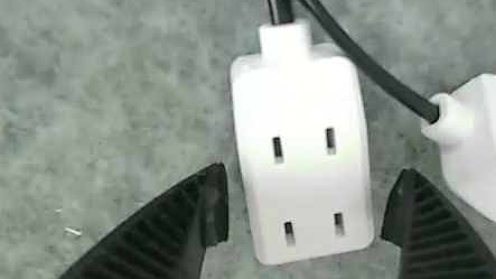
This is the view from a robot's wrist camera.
For this image, determine the depth of the white outlet socket seen at (x=303, y=157).
Answer:
Around 11.6cm
How wide is the white outlet socket seen at (x=303, y=157) where the fingers would close on it?
Answer:
Around 3.0cm
I need the length of the white outlet socket seen at (x=303, y=157).
Answer:
Around 5.8cm
